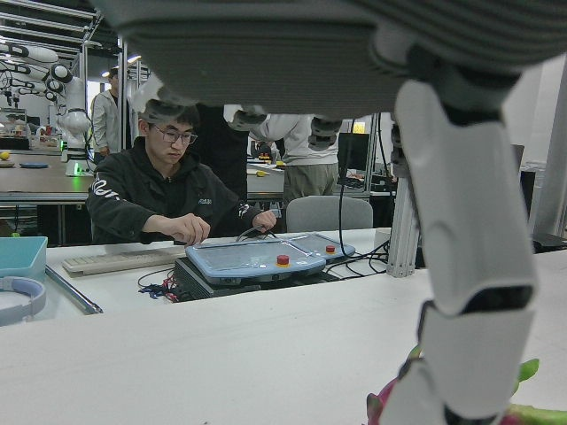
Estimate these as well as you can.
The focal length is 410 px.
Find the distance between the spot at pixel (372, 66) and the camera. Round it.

8 cm

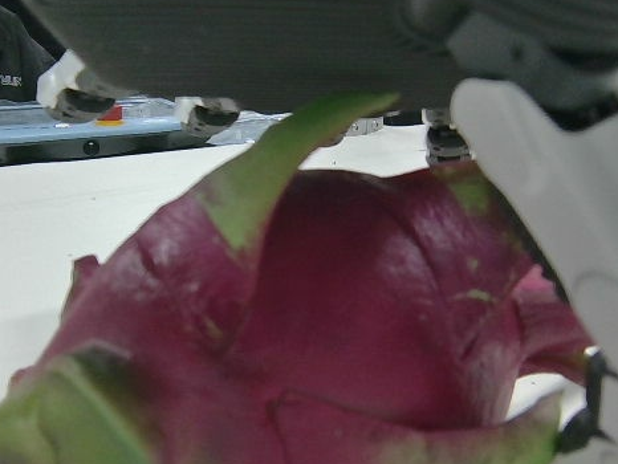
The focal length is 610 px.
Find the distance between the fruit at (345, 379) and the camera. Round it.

11 cm

